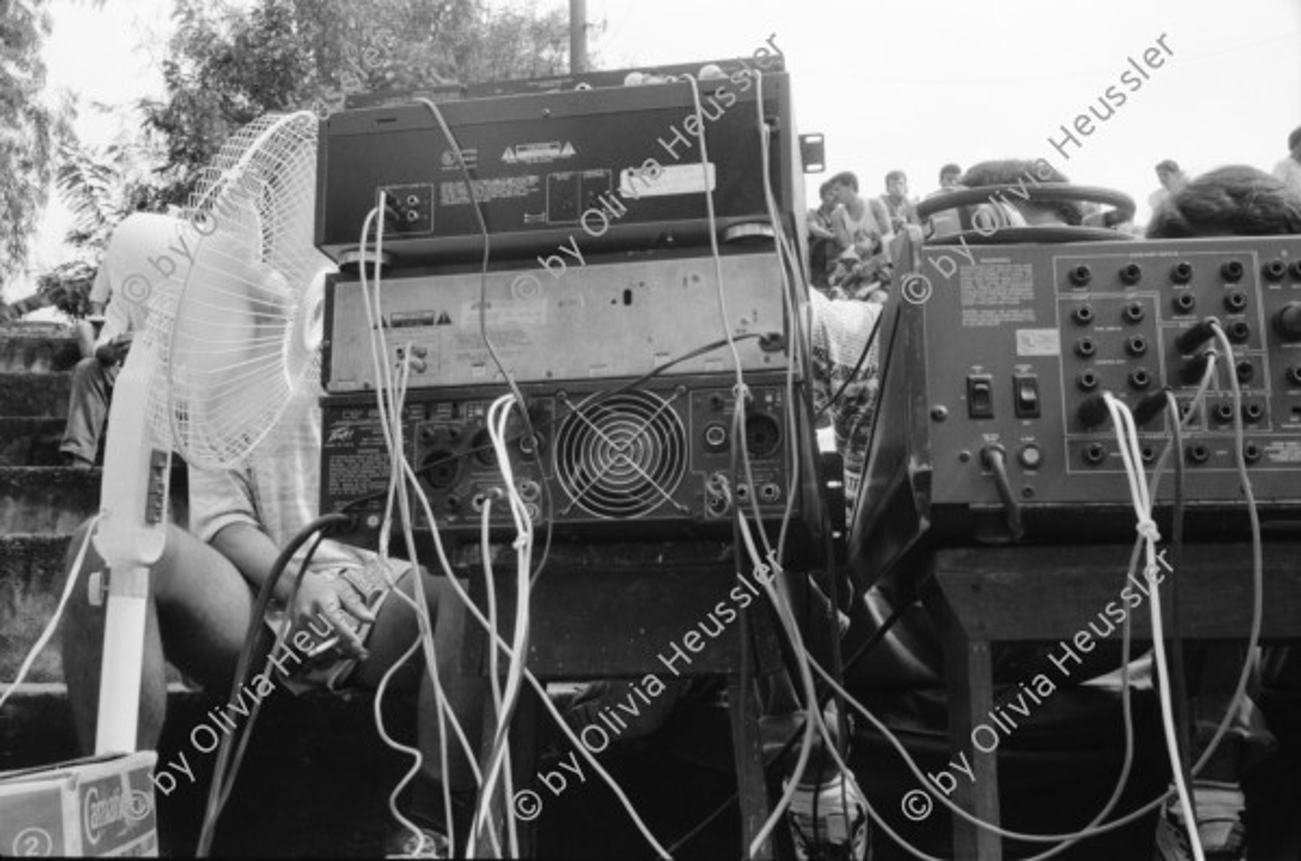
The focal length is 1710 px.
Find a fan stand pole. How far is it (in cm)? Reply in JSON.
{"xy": [126, 547], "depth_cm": 163.5}
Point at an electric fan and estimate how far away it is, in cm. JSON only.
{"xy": [204, 367], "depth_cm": 166.4}
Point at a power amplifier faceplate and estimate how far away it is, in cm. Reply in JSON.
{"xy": [577, 456], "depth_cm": 155.8}
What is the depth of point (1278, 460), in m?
1.454
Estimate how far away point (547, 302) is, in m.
1.607
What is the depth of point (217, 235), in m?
1.627
